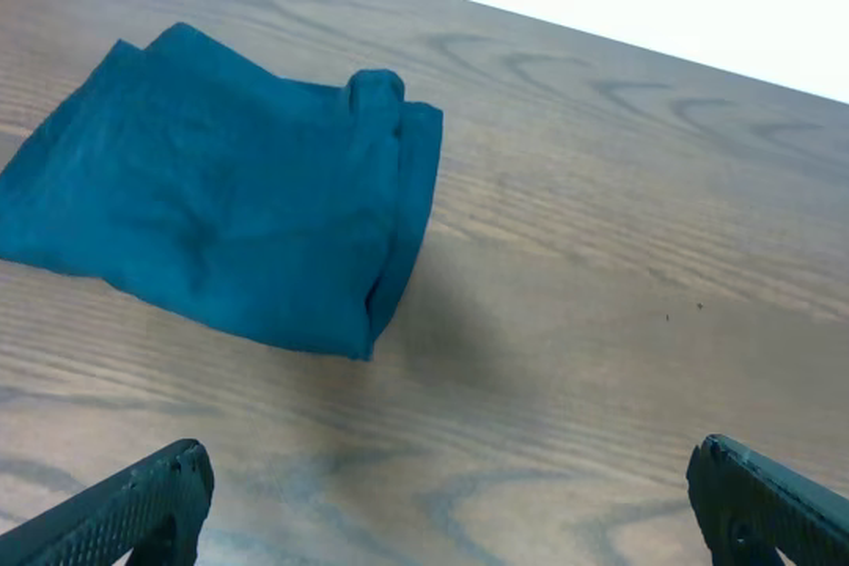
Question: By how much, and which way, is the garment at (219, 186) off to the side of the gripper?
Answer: Seen from the wrist camera, the garment at (219, 186) is offset from the fingertips by 6.9 in left.

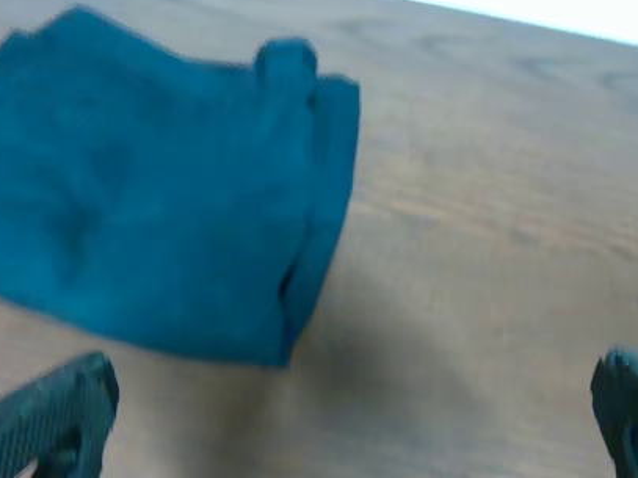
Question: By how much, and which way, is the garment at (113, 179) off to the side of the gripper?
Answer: Seen from the wrist camera, the garment at (113, 179) is offset from the fingertips by 6.2 in left.

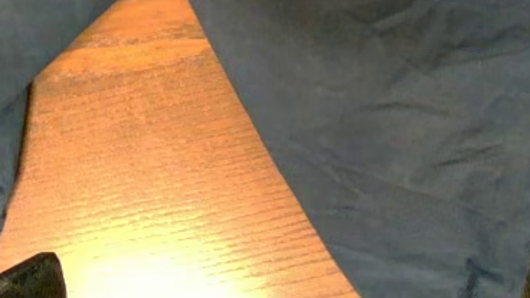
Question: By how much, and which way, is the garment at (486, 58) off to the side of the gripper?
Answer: Seen from the wrist camera, the garment at (486, 58) is offset from the fingertips by 4.9 in right.

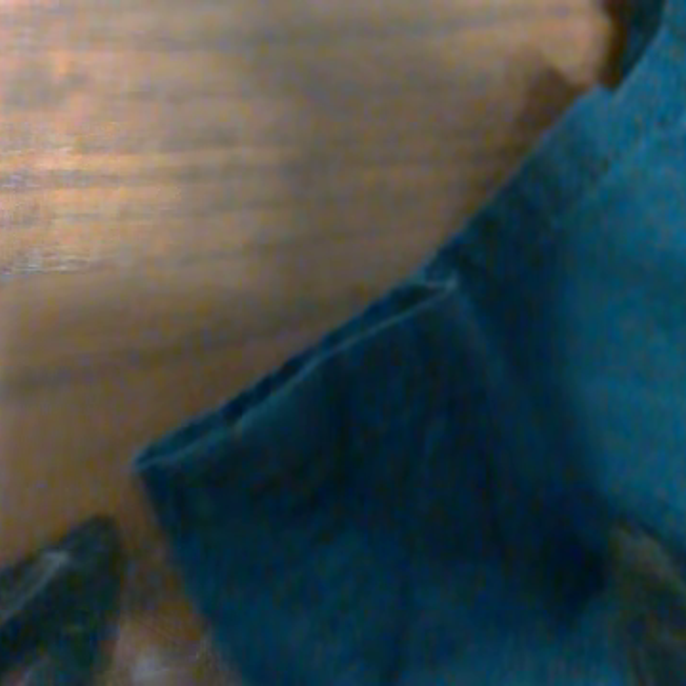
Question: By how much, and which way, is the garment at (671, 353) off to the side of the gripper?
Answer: Seen from the wrist camera, the garment at (671, 353) is offset from the fingertips by 2.3 in right.

